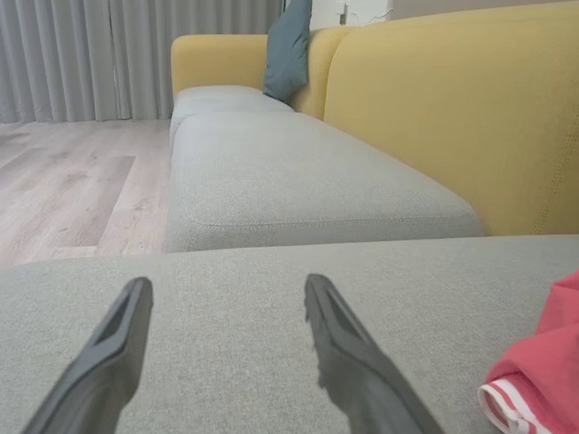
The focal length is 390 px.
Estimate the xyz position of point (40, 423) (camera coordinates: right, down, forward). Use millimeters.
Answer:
(-40, 34, 55)

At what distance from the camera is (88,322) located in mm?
311

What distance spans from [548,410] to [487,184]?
2.137 feet

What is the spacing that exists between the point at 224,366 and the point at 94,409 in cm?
22.4

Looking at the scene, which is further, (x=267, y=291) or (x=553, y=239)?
(x=553, y=239)

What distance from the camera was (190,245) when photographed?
0.63 meters

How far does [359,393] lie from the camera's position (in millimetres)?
74

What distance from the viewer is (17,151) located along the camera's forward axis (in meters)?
2.30

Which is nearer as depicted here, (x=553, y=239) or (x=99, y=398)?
(x=99, y=398)

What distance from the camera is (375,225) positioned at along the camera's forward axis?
68.6 centimetres

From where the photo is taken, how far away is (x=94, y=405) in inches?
2.42

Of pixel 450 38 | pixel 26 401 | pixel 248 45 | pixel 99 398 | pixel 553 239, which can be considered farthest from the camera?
pixel 248 45

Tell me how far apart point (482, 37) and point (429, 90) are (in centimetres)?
16.0

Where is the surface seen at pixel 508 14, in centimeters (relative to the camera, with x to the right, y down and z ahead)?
(41.2, -38.2, 83.5)

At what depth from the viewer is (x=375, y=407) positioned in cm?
6.8

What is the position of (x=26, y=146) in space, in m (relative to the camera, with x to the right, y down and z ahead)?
(-1.761, -0.485, 2.425)

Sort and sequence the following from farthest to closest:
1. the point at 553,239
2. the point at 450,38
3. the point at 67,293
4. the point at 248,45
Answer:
the point at 248,45
the point at 450,38
the point at 553,239
the point at 67,293

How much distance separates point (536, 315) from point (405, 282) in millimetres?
108

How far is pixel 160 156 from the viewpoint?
234.0cm

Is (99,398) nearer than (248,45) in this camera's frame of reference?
Yes

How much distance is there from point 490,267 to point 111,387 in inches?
17.65

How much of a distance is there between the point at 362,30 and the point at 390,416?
1.61 meters

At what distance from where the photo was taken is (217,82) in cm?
270.7
